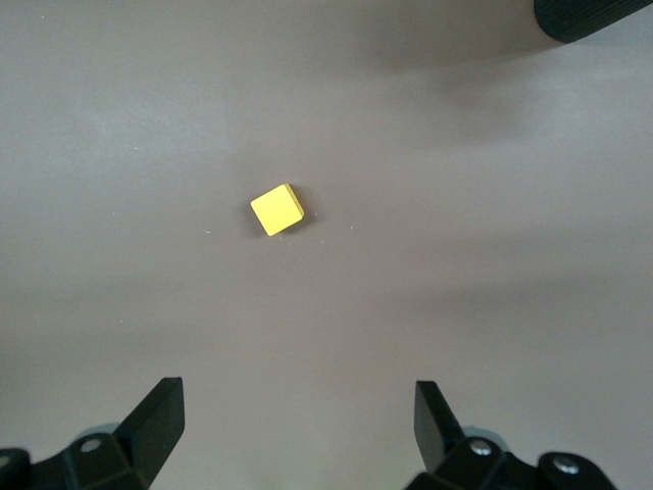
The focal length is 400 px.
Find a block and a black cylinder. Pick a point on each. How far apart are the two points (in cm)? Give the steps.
Block: at (278, 208), depth ≈ 49.8 cm
Black cylinder: at (567, 20), depth ≈ 44.6 cm
Gap in the image plane ≈ 39.6 cm
Depth gap = 49.8 - 44.6 = 5.2 cm
Total distance = √(gap in the image plane² + depth gap²) = √(39.6² + 5.2²) = 39.9 cm
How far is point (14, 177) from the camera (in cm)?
53.1
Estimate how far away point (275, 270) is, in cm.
55.8
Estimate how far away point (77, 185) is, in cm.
53.3
